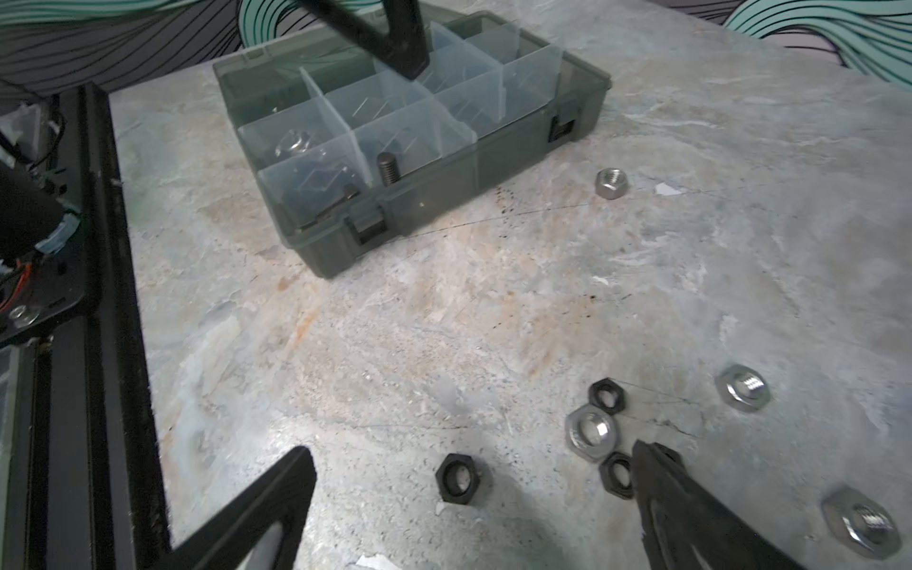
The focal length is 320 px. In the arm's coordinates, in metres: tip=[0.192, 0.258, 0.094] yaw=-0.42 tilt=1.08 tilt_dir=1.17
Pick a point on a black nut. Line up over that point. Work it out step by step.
Black nut: pixel (457, 495)
Going straight down, the gripper lands at: (471, 485)
Offset right in the picture ≈ -0.006 m
Offset up in the picture ≈ -0.004 m
Picture right, in the arm's axes = (cos(yaw), sin(yaw)) = (cos(-0.42), sin(-0.42)) = (0.913, -0.408)
Picture up, in the arm's axes = (-sin(yaw), cos(yaw)) = (0.408, 0.913)
Move = offset right × picture right + offset up × picture up = -0.006 × (0.913, -0.408) + (-0.004) × (0.408, 0.913) = (-0.007, -0.001) m
New position = tip + move = (0.192, 0.258) + (-0.007, -0.001) = (0.185, 0.257) m
Distance to move = √((-0.007)² + (-0.001)²) = 0.007 m
Lined up before the move (within 0.02 m)? 0.007 < 0.02, so yes
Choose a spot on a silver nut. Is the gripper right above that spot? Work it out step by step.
Silver nut: pixel (590, 446)
Going straight down, the gripper lands at: (471, 485)
Offset right in the picture ≈ 0.063 m
Offset up in the picture ≈ 0.016 m
Picture right, in the arm's axes = (cos(yaw), sin(yaw)) = (cos(-0.42), sin(-0.42)) = (0.913, -0.408)
Picture up, in the arm's axes = (-sin(yaw), cos(yaw)) = (0.408, 0.913)
Move = offset right × picture right + offset up × picture up = 0.063 × (0.913, -0.408) + 0.016 × (0.408, 0.913) = (0.064, -0.011) m
New position = tip + move = (0.192, 0.258) + (0.064, -0.011) = (0.256, 0.247) m
Distance to move = √(0.064² + (-0.011)²) = 0.065 m
Lined up (within 0.02 m)? 0.065 ≥ 0.02, so no
